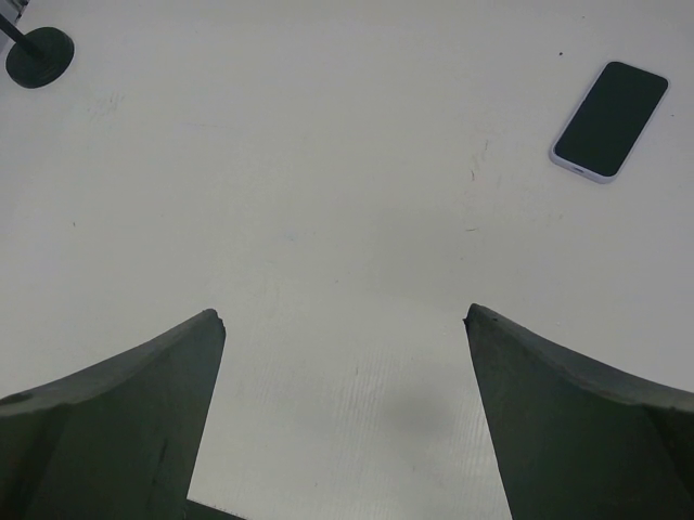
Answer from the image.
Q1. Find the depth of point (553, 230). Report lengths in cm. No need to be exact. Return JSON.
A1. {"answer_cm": 45}

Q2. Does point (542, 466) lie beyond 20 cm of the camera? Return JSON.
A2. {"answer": false}

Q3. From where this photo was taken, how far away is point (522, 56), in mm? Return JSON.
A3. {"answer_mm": 523}

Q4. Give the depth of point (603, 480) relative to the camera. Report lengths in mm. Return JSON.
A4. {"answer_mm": 71}

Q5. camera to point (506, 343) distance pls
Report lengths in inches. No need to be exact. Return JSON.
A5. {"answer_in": 4}

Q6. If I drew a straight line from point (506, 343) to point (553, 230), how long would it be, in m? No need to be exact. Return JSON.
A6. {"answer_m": 0.38}

